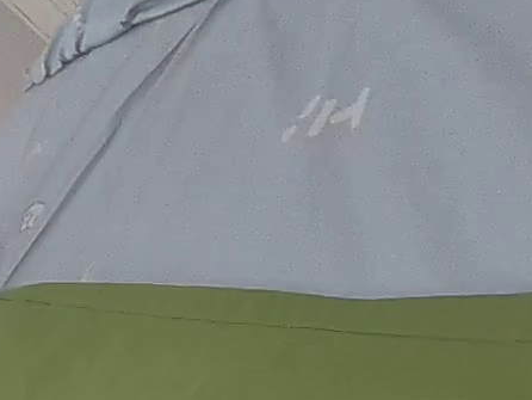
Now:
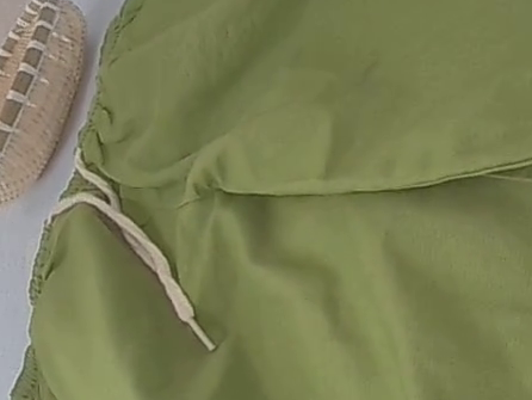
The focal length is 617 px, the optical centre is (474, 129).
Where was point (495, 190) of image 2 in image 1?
out of view
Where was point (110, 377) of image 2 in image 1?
out of view
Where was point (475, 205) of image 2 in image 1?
out of view
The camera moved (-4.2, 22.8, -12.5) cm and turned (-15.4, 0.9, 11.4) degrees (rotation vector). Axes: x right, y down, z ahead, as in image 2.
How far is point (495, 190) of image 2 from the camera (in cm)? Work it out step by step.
In image 1: out of view, so can't triangulate
Depth by eye: about 21.1 cm
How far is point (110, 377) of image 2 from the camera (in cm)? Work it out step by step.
In image 1: out of view, so can't triangulate
Depth by eye: about 26.6 cm
